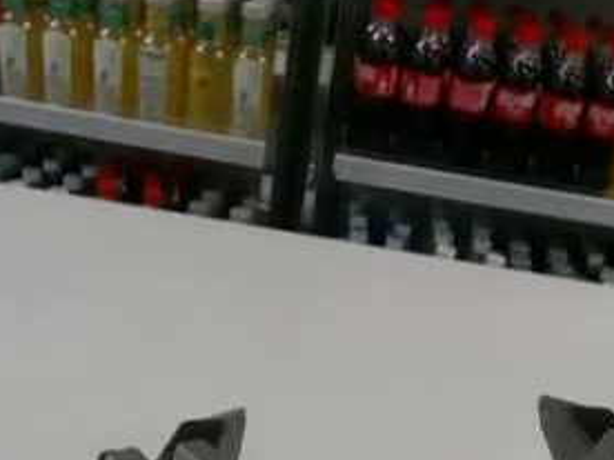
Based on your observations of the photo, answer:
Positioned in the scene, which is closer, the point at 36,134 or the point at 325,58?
the point at 325,58

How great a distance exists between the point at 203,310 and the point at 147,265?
76 millimetres

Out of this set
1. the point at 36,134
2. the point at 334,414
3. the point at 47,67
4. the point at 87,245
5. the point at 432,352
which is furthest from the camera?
the point at 36,134

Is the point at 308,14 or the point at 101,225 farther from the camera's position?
the point at 308,14

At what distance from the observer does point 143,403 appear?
401 mm

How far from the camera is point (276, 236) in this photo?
2.096 ft

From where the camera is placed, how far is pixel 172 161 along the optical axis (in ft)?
4.414

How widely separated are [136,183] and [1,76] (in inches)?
10.24

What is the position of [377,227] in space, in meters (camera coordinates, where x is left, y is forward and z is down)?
(-0.130, 1.321, -0.003)

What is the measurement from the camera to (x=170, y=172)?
51.66 inches

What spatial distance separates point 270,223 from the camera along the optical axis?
1.073 metres

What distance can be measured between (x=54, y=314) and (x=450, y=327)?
26.7 cm

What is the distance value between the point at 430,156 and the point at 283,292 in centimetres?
65.6

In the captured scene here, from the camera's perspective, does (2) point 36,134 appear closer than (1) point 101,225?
No

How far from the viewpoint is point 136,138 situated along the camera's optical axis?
1.155 metres

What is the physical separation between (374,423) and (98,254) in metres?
0.267

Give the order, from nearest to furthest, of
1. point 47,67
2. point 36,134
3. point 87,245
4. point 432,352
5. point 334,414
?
point 334,414, point 432,352, point 87,245, point 47,67, point 36,134

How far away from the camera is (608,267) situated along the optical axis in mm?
1221

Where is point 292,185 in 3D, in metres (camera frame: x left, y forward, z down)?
(0.018, 1.073, -0.064)

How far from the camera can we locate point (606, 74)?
3.458 ft

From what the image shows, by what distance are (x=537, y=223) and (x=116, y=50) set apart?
79.9 centimetres

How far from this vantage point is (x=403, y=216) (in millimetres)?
1342

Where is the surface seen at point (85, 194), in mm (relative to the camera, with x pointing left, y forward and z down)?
(364, 1256, -58)
